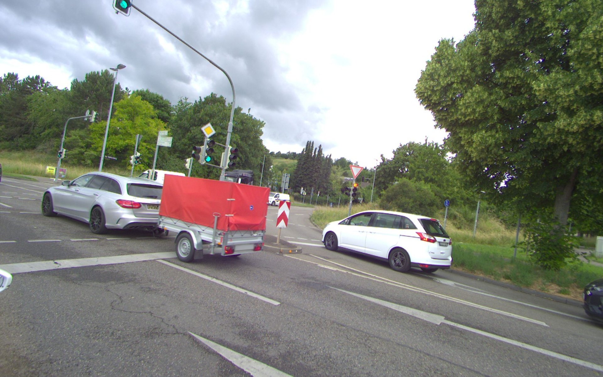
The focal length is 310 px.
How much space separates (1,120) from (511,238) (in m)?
79.4

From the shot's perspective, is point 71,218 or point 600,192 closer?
point 71,218

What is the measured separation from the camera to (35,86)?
55239 millimetres

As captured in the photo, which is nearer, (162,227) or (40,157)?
(162,227)

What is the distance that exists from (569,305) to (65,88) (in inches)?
2838

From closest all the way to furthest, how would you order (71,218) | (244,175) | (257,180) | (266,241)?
(266,241) < (71,218) < (244,175) < (257,180)

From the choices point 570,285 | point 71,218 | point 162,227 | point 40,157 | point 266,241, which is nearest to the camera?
point 266,241

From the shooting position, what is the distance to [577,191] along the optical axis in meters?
10.4

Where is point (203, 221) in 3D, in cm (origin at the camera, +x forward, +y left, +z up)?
(595, 190, -45)

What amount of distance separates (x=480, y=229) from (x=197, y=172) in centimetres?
4401

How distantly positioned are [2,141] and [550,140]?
242 feet

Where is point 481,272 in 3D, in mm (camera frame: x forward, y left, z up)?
(10290, -5922, -2427)

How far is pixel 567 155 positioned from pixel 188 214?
1159 cm

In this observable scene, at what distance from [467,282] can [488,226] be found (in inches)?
877

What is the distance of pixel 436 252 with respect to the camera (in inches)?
329

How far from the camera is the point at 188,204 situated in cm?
621

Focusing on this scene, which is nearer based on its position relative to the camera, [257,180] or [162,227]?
[162,227]

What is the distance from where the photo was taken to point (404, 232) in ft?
28.6

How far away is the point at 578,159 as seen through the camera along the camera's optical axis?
8292mm

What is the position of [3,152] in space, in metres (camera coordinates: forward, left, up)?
(52.17, 50.43, 7.26)

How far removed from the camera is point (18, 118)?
54.3 m

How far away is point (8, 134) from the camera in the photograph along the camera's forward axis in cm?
5330

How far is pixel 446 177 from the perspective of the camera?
32.5 meters
